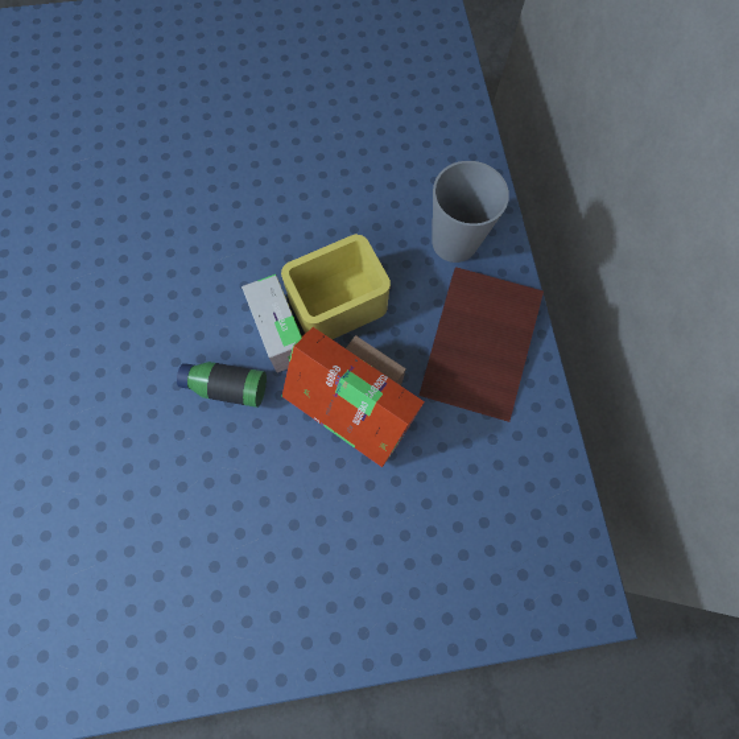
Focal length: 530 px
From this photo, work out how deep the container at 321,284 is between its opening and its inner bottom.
0.064 meters

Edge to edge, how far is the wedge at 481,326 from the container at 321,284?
0.071 meters

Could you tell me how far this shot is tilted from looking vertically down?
17°

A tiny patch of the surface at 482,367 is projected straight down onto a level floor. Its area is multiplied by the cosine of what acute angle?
9°

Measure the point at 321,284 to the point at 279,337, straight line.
0.117 meters

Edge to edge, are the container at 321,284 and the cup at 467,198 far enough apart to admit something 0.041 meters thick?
yes

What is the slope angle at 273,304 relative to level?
0°

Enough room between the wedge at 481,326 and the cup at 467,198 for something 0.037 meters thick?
no

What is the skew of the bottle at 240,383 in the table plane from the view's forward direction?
83°

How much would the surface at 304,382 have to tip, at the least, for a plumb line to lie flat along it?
24°

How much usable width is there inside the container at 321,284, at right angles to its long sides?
0.069 meters

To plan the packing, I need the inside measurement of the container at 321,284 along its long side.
0.097 meters

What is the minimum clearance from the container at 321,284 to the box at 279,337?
0.005 meters

